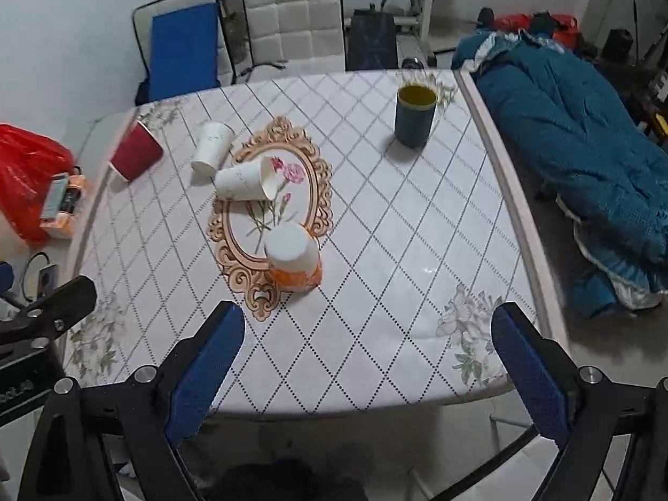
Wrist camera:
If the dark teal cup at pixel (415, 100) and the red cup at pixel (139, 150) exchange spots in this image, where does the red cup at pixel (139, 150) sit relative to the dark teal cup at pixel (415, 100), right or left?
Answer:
Right
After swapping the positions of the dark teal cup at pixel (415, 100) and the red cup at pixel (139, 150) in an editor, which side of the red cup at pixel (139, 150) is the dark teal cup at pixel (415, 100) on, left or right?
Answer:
Left
